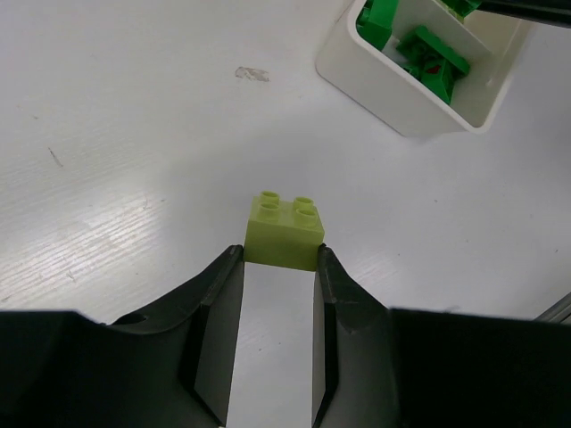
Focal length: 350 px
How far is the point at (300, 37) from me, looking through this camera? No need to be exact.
32 centimeters
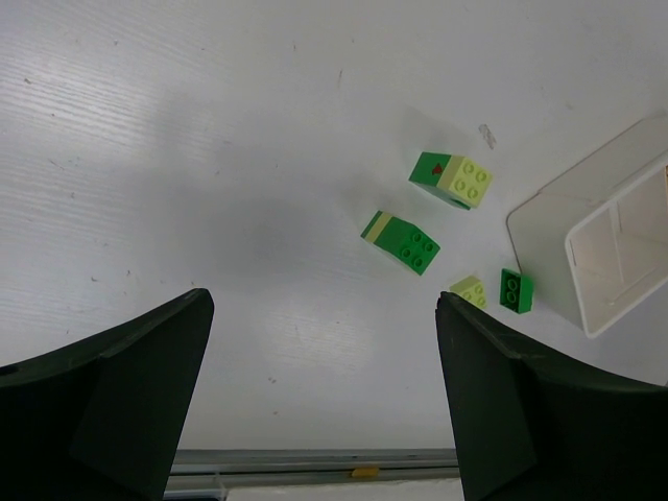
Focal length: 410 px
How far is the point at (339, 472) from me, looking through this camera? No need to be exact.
49 centimeters
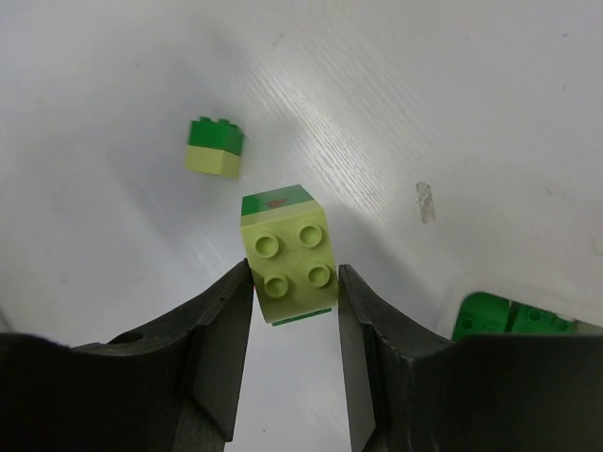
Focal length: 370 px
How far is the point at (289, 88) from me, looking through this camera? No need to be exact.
30 centimeters
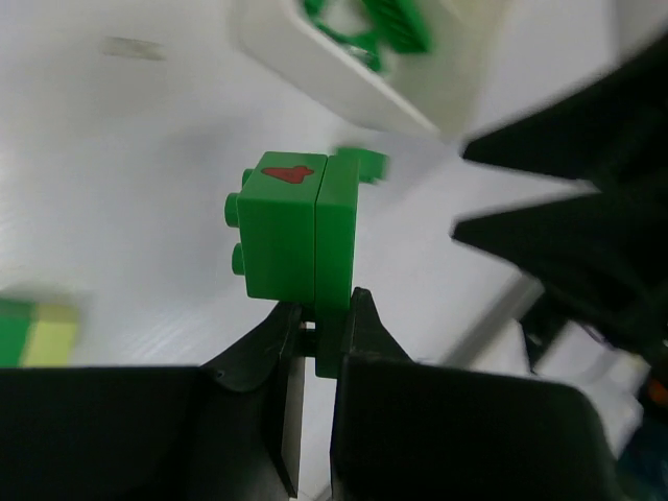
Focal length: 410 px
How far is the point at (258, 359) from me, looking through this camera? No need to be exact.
8 centimeters
